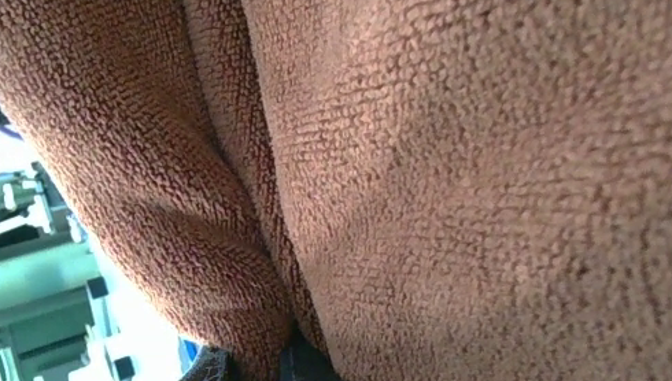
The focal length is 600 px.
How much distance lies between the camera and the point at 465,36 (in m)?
0.074

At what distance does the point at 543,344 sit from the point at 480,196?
2.0 cm

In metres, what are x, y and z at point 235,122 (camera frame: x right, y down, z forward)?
(-0.020, -0.013, 0.117)

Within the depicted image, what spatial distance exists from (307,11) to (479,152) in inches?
1.61

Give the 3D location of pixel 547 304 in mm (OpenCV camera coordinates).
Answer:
(25, 13, 70)

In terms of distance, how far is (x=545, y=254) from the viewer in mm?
69

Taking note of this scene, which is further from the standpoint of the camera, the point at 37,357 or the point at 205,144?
the point at 37,357

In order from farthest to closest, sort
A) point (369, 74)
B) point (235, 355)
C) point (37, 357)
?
point (37, 357), point (235, 355), point (369, 74)

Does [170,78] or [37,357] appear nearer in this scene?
[170,78]

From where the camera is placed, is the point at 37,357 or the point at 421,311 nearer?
the point at 421,311

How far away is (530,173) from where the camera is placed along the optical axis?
0.072 meters

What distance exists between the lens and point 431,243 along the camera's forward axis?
0.085m

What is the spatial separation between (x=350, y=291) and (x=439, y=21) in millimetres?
48

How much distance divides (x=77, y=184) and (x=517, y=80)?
0.078 metres

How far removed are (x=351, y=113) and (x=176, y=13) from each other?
0.146ft

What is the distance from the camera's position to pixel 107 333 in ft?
2.733

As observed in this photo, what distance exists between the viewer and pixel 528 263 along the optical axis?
71 millimetres

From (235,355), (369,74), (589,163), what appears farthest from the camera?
(235,355)

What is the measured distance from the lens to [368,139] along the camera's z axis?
0.091 m

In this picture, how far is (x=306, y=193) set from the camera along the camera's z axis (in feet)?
0.352

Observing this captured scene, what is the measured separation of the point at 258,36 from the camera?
0.111 m

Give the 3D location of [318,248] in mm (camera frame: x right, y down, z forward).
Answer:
(-3, 11, 109)

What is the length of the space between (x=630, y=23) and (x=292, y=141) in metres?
0.060
